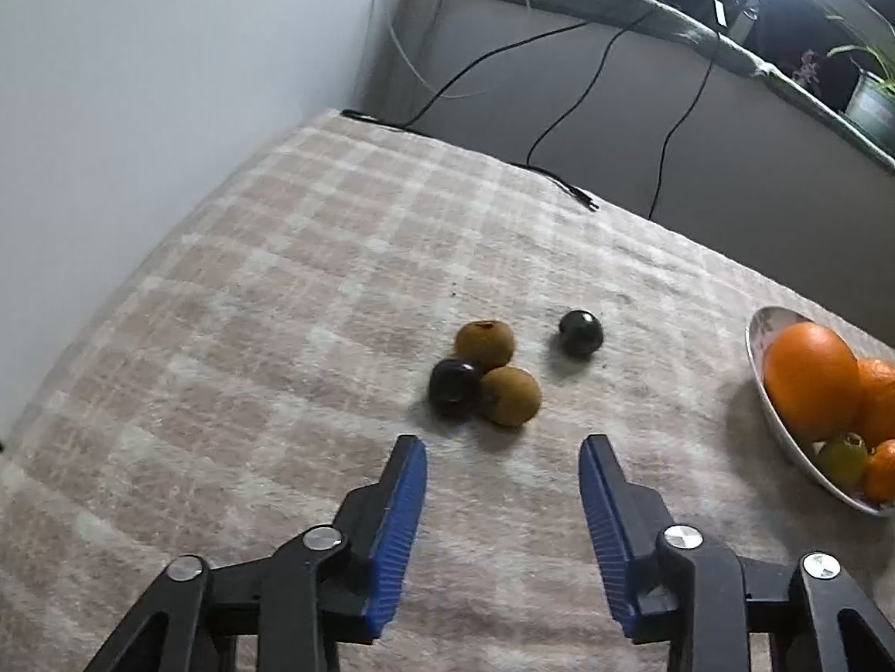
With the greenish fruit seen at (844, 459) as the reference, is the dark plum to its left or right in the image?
left

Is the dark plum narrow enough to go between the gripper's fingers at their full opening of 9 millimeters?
no

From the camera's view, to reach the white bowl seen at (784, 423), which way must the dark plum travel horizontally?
right

